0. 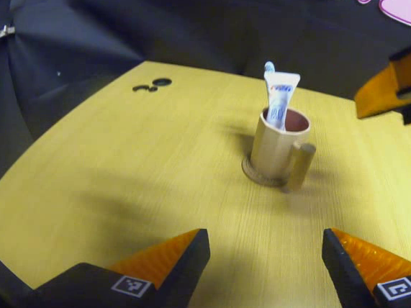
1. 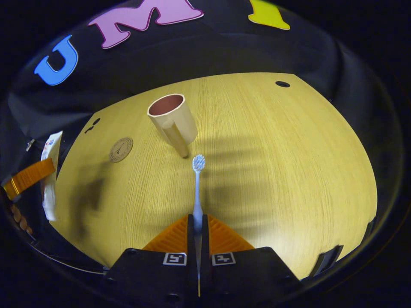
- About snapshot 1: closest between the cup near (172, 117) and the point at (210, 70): cup near (172, 117)
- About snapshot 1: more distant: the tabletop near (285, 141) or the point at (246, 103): point at (246, 103)
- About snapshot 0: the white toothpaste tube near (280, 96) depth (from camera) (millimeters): 279
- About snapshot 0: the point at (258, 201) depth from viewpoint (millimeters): 317
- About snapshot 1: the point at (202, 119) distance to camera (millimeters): 339
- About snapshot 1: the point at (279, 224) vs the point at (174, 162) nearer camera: point at (279, 224)
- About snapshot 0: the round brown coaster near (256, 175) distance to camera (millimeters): 350
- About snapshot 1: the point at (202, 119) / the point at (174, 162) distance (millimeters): 147
